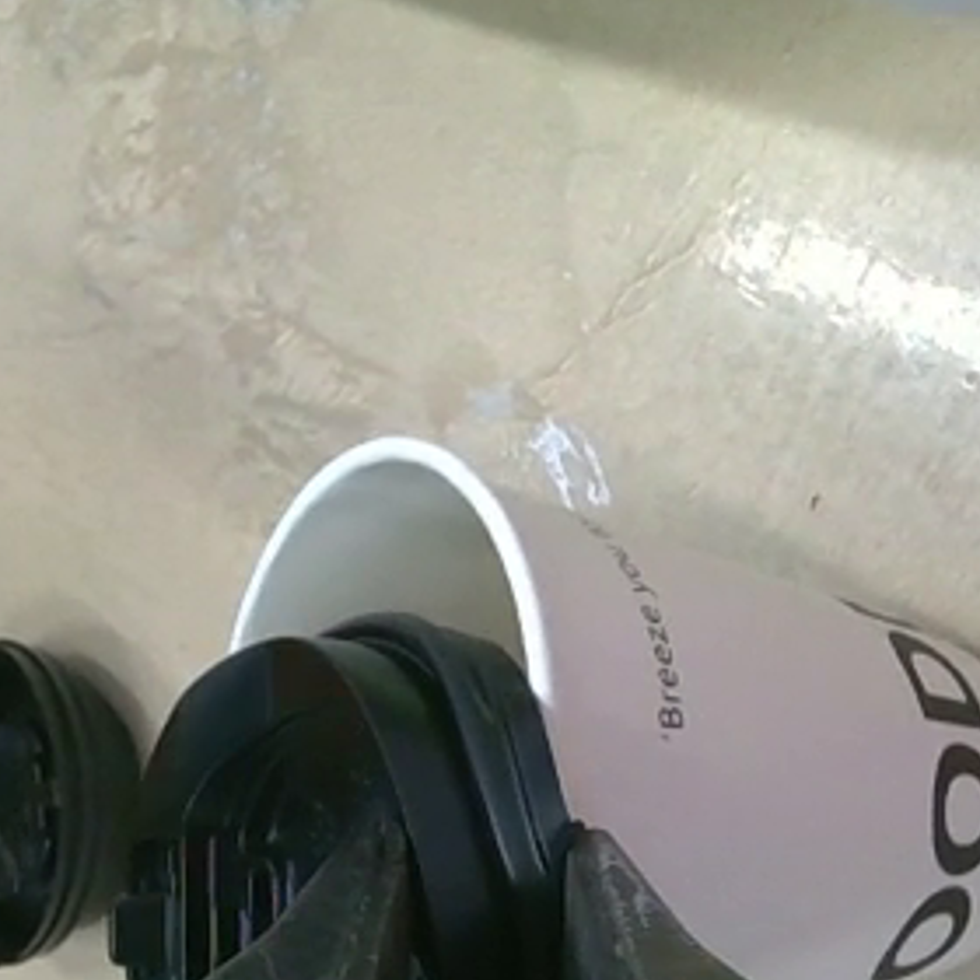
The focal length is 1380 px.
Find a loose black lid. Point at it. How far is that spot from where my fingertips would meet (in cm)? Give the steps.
Where the fingertips would meet: at (490, 856), depth: about 14.9 cm
Loose black lid: at (33, 796), depth: about 39.0 cm
Ahead = object depth - fingertip depth = 39.0 - 14.9 = 24.1 cm
Right of the fingertips: about -13.2 cm
Down from the fingertips: about 1.2 cm
Total distance = sqrt(ahead^2 + right^2 + down^2) = sqrt(24.1^2 + (-13.2)^2 + 1.2^2) = 27.5 cm
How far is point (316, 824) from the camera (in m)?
0.17
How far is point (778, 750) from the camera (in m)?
0.17
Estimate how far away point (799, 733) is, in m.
0.18
